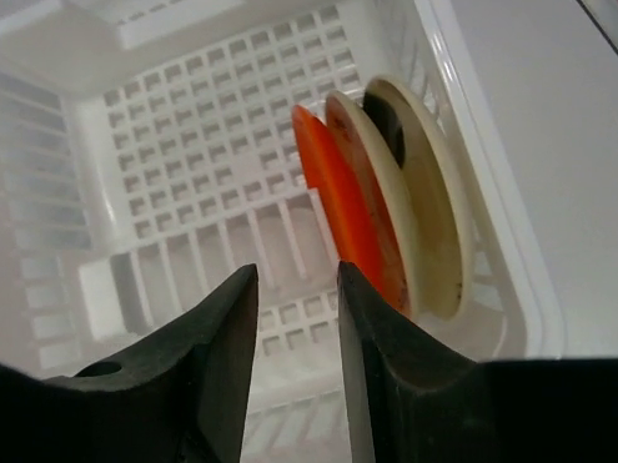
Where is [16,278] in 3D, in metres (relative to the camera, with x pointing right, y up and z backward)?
(-0.193, -0.031, -0.327)

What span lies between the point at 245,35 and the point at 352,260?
25.2cm

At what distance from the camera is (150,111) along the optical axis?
41.1 cm

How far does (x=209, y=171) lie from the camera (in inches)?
15.70

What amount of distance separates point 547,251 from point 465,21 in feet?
0.61

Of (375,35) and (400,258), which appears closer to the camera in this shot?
(400,258)

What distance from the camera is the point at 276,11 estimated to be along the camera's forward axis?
386 mm

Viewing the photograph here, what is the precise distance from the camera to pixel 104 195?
0.42 metres

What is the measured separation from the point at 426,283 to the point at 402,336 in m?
0.16

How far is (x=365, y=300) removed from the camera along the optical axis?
11.0 cm

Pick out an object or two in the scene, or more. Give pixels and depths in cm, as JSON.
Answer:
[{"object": "plain cream plate", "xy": [438, 207], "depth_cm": 23.0}, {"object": "rack", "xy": [512, 245], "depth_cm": 22.3}, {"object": "orange-red plate", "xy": [335, 201], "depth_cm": 23.8}]

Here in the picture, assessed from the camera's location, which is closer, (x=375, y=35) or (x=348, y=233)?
(x=348, y=233)

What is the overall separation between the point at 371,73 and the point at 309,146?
13.4cm

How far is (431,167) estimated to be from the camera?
0.23 metres

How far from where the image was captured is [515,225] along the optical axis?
0.22 m

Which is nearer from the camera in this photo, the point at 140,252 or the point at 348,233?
the point at 348,233

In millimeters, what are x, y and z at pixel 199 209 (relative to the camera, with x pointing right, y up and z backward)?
(-88, 18, -399)

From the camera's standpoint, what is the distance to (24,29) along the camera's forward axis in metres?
0.35
